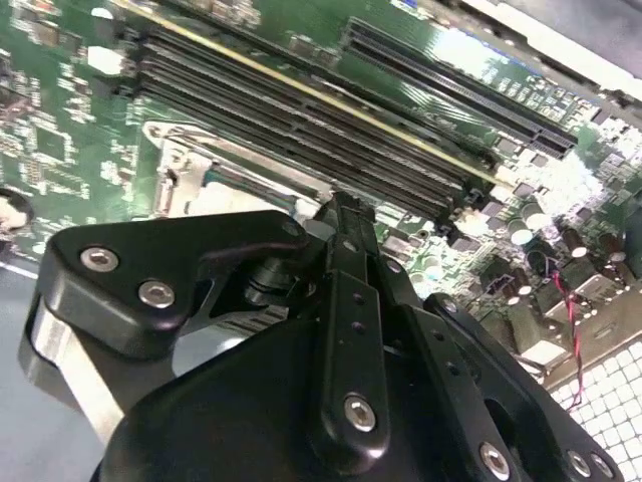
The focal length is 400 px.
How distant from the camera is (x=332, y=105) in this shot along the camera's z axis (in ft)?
0.488

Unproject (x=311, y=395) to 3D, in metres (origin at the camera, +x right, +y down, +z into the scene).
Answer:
(-0.001, 0.026, 0.067)

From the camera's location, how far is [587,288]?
17.2cm

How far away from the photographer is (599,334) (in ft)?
0.565

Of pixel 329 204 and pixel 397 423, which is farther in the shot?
pixel 329 204

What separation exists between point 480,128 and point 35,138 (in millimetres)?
191

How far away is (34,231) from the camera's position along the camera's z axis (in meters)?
0.215

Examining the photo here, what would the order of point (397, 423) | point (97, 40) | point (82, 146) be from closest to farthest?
1. point (397, 423)
2. point (97, 40)
3. point (82, 146)

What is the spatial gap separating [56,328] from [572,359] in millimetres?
202

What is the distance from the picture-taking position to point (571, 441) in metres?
0.082

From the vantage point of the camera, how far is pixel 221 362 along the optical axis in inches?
2.69

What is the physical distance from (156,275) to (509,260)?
16.5 centimetres

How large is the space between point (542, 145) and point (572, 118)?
1.7 centimetres

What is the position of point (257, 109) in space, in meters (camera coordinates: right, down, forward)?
(-0.024, -0.050, 0.154)

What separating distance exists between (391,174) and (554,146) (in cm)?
5.9

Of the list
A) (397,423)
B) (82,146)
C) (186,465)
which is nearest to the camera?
(186,465)

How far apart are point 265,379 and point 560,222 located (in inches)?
6.15

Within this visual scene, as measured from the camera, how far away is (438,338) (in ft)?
0.304

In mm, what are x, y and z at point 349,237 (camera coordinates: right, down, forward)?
(10, -1, 125)

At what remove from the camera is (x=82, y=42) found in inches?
5.83

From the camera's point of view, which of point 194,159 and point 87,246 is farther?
point 194,159

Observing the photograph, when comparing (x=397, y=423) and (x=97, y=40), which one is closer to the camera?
(x=397, y=423)

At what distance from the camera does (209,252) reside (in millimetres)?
85
